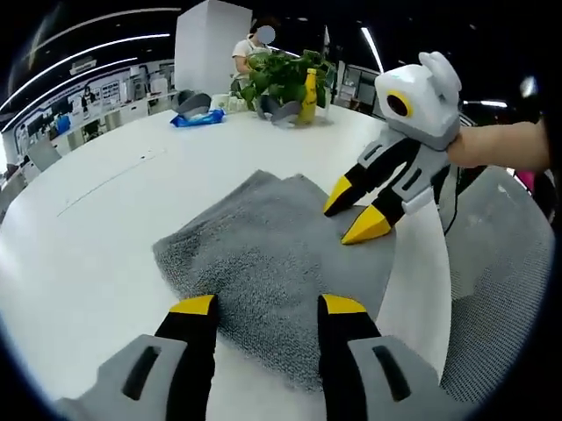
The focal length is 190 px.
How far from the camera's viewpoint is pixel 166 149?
0.353 m

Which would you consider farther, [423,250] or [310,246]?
[423,250]

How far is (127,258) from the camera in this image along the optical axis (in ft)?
0.470

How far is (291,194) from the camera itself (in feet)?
0.691

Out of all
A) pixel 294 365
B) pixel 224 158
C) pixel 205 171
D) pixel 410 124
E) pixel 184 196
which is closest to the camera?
pixel 294 365

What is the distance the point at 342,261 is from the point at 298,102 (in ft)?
1.694

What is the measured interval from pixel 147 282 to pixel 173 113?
0.834 meters

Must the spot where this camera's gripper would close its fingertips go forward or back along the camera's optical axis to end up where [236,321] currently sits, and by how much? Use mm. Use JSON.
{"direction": "back", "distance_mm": 22}

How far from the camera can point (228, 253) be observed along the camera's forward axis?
135 mm

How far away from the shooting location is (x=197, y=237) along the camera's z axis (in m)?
0.154

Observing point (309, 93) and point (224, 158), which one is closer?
point (224, 158)

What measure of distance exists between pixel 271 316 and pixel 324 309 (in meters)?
0.034

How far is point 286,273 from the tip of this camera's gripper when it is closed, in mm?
15

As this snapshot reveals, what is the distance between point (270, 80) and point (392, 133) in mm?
526

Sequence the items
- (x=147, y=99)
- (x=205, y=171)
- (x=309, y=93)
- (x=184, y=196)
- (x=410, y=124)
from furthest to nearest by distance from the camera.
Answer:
1. (x=147, y=99)
2. (x=309, y=93)
3. (x=205, y=171)
4. (x=184, y=196)
5. (x=410, y=124)

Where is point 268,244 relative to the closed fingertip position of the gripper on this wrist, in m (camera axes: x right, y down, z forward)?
(-0.002, -0.025, 0.024)

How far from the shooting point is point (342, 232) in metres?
0.175

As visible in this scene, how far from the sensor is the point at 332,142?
0.466 m

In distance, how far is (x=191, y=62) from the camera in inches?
85.62

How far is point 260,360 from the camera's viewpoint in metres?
0.087

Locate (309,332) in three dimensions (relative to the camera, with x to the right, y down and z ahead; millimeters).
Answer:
(22, 75, 97)

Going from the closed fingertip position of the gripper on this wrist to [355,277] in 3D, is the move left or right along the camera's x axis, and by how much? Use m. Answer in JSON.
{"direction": "right", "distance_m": 0.069}

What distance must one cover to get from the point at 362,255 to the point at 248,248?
0.102 m

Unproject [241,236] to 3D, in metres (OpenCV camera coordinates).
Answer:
(-0.029, 0.020, 0.158)

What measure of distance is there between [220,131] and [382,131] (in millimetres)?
417

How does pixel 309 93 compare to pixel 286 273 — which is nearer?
pixel 286 273

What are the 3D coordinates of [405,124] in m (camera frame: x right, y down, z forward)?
(0.120, -0.080, 0.125)
